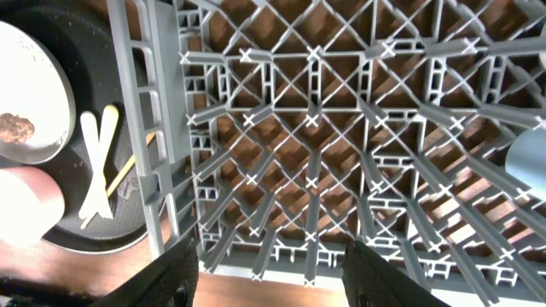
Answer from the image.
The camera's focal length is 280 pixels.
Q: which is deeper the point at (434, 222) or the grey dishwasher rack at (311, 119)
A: The point at (434, 222)
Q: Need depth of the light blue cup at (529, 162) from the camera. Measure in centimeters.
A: About 24.1 centimeters
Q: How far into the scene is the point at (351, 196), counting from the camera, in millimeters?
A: About 328 millimeters
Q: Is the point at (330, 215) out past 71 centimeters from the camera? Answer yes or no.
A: No
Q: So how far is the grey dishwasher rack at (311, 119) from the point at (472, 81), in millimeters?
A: About 168 millimeters
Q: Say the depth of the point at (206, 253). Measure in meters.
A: About 0.376 meters
